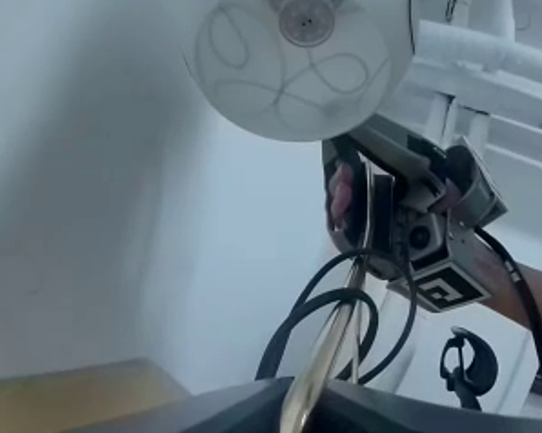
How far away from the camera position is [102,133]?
0.861 feet

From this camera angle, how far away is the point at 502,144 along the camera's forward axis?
1.162 m

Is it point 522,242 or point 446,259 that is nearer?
point 446,259

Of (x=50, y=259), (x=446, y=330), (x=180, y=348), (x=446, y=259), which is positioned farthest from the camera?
(x=446, y=330)

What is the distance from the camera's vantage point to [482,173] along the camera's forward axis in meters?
0.192

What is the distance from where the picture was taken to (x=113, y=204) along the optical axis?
0.299 metres

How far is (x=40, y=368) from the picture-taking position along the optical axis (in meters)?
0.240

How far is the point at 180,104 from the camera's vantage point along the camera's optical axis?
0.340 m

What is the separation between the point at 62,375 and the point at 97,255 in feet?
0.505

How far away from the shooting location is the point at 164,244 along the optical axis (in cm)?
39.0

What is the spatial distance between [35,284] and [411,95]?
1.655m

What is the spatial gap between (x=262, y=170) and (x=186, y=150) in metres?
0.219

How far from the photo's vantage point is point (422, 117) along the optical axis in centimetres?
131.2

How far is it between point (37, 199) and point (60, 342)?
17.4 cm

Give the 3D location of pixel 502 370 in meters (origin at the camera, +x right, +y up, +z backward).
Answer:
(1.034, -0.683, -0.895)

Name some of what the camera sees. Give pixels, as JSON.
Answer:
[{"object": "globe", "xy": [295, 19]}]

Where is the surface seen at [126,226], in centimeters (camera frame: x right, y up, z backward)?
(-18.1, -1.2, -32.2)

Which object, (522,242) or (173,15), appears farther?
(522,242)
